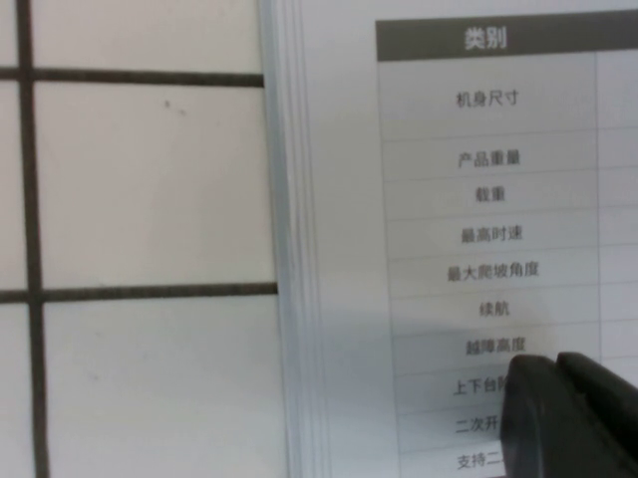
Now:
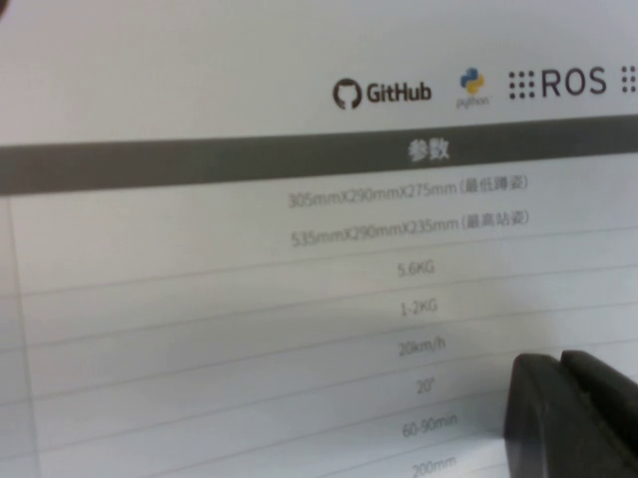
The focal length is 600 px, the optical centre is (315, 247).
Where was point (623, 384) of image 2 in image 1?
on the gripper
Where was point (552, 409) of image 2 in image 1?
on the gripper
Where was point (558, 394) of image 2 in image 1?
on the gripper
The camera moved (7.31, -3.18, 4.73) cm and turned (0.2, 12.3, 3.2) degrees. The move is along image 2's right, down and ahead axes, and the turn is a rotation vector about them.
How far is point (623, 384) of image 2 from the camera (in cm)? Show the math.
Match in image 1: it moves with the camera, so can't triangulate
Estimated depth ≈ 9.7 cm
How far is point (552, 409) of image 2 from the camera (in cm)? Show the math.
Match in image 1: it moves with the camera, so can't triangulate
Estimated depth ≈ 8.8 cm
